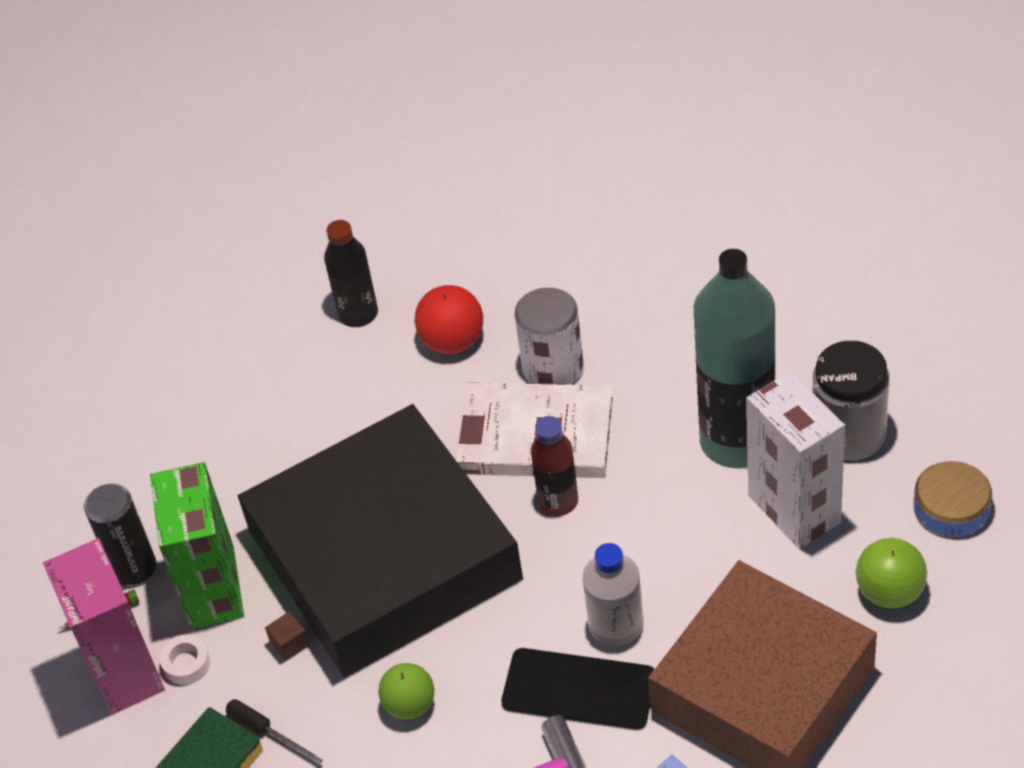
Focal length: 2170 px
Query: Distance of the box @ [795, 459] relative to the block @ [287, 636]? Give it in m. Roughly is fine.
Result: ~0.6 m
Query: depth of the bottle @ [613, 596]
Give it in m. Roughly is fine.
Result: 2.3 m, roughly.
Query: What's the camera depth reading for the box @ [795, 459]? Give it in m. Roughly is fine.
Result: Approximately 2.3 m.
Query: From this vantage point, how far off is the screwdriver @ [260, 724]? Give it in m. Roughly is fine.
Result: Somewhere near 2.3 m.
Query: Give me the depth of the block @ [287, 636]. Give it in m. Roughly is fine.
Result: Looks like 2.4 m.
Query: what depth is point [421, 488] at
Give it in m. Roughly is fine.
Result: 2.4 m from the camera.
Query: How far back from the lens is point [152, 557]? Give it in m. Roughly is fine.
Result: I'd say 2.5 m.
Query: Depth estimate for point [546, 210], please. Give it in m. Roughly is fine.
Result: Somewhere near 2.8 m.
